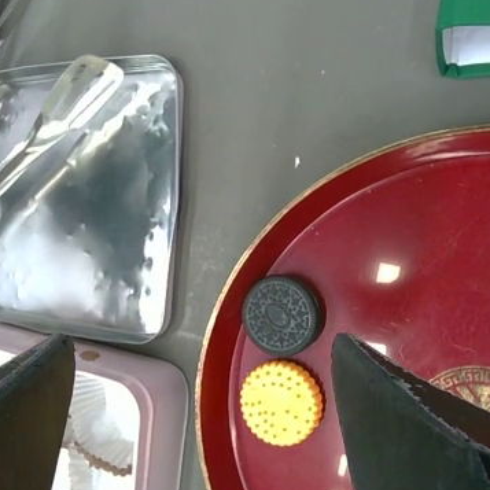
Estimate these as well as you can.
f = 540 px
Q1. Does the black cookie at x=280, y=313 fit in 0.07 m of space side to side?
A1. Yes.

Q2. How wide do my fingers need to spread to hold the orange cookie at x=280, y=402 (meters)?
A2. 0.047 m.

